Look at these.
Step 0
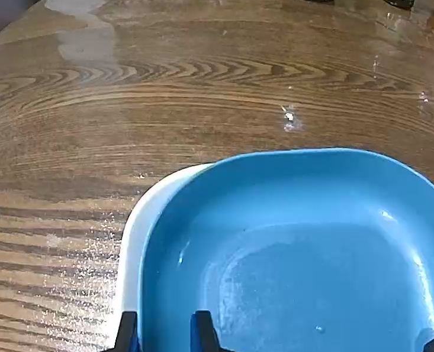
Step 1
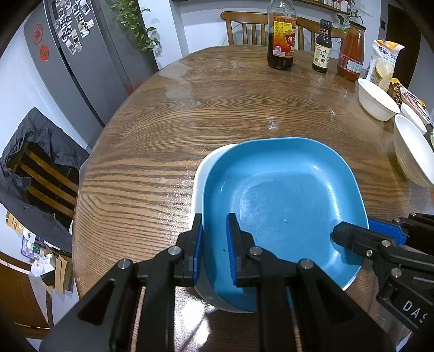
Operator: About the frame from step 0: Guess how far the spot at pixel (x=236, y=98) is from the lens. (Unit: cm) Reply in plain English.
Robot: From the lens, the spot at pixel (x=236, y=98) is about 24.2 centimeters away.
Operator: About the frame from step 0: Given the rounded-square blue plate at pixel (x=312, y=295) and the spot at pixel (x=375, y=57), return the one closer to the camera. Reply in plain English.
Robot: Weighing the rounded-square blue plate at pixel (x=312, y=295) against the spot at pixel (x=375, y=57) for camera distance, the nearer is the rounded-square blue plate at pixel (x=312, y=295).
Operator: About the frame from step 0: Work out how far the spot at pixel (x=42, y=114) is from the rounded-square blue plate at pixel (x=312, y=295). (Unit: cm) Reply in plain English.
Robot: The vector from the spot at pixel (x=42, y=114) to the rounded-square blue plate at pixel (x=312, y=295) has a length of 21.3 centimeters.
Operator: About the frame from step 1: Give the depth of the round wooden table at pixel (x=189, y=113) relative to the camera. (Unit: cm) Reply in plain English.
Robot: The round wooden table at pixel (x=189, y=113) appears at a camera distance of 24.4 centimeters.
